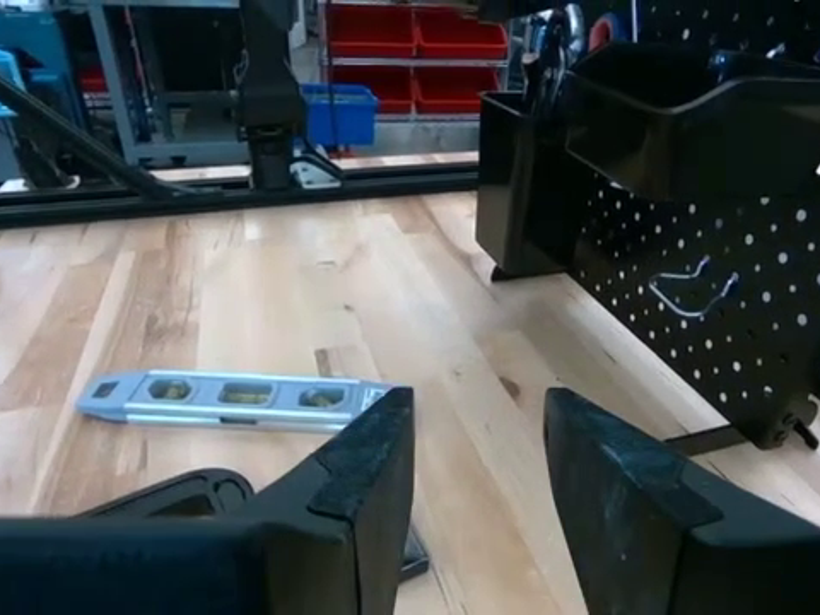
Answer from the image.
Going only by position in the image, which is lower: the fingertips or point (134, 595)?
point (134, 595)
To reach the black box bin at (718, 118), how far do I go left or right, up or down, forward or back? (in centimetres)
right 11.1 centimeters / up 5.0 centimeters / forward 14.8 centimeters
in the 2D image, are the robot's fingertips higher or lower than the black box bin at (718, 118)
lower
